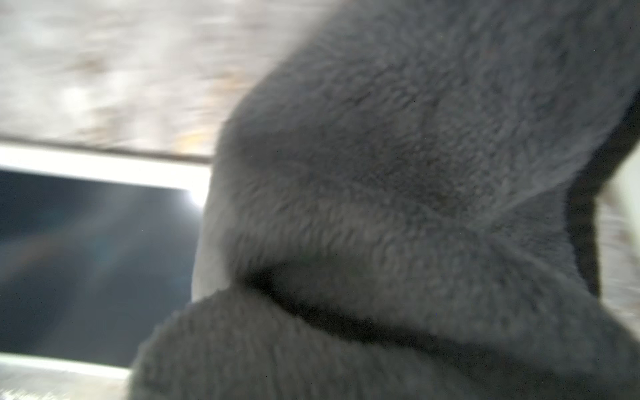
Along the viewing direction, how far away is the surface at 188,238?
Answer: 96 mm
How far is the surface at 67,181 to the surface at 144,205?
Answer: 29 mm
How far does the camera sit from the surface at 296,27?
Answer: 63 mm
